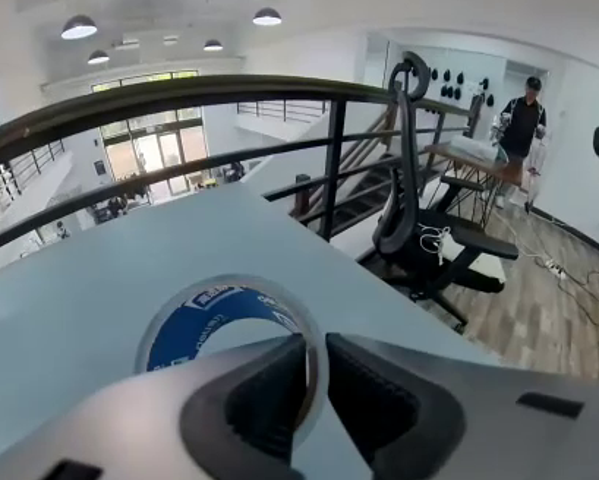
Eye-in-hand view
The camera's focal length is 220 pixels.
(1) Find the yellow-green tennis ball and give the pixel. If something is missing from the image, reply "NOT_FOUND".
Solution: NOT_FOUND
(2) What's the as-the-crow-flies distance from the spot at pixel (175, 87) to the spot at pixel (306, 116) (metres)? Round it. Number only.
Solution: 5.1
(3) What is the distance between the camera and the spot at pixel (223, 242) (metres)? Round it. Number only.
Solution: 0.4
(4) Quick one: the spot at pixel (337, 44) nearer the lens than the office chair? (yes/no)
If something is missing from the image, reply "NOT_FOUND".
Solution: No
